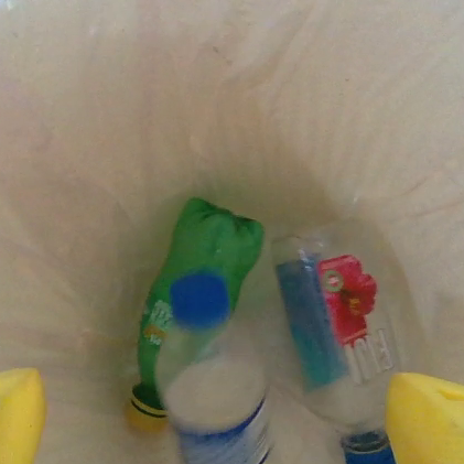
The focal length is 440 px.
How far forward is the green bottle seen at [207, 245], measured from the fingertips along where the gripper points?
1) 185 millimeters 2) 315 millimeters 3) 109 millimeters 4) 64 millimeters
1
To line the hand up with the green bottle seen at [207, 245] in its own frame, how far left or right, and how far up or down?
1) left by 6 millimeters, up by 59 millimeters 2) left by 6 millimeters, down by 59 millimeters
2
